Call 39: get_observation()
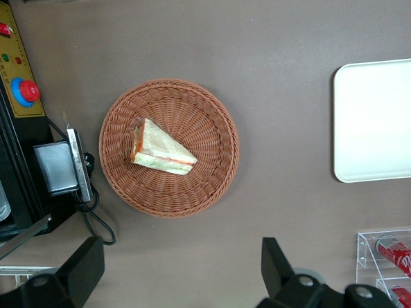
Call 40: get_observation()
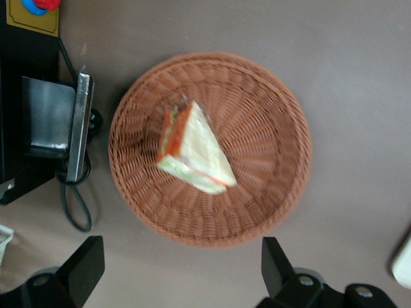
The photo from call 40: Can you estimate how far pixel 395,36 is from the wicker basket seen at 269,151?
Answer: approx. 235 mm
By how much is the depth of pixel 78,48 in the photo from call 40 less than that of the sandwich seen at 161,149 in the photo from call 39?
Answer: 96 mm
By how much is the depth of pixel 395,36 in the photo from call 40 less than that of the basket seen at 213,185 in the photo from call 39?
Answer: 214 mm
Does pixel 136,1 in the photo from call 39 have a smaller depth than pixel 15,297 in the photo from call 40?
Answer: no
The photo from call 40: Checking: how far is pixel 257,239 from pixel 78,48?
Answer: approx. 431 mm
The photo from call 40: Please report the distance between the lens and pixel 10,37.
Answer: approx. 311 mm
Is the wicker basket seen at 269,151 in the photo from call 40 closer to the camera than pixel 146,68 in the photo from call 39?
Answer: yes
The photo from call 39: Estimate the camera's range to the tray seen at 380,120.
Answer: approx. 597 mm
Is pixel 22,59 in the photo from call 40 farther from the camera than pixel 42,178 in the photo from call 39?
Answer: no
